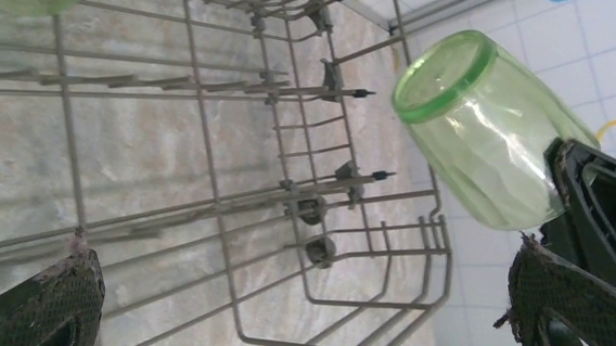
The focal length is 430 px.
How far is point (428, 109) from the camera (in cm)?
21.6
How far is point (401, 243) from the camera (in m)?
0.631
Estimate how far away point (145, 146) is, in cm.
34.8
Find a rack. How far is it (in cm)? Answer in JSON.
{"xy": [272, 219], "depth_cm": 43.2}
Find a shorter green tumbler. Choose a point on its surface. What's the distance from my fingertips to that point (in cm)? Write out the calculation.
Where the fingertips would meet: at (307, 271), depth ≈ 9.6 cm
Shorter green tumbler: at (482, 117), depth ≈ 20.9 cm
Forward = object depth - fingertip depth = 20.9 - 9.6 = 11.3 cm
Right of the fingertips ≈ 8.8 cm
Down from the fingertips ≈ -3.6 cm
Distance = √(forward² + right² + down²) = √(11.3² + 8.8² + (-3.6)²) = 14.8 cm
